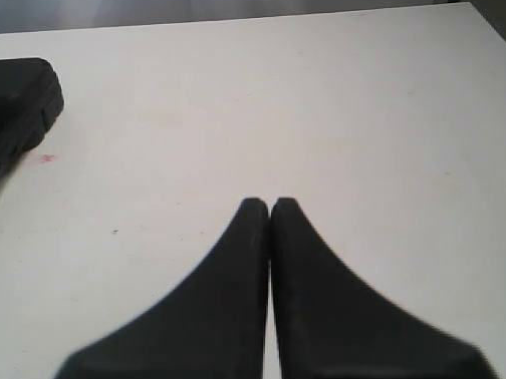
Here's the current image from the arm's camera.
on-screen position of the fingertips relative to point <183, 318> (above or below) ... Above
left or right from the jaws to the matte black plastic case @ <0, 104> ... Left
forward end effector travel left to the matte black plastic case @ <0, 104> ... 31 centimetres
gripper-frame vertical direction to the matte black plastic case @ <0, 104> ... Down
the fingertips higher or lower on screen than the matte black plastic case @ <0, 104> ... Lower
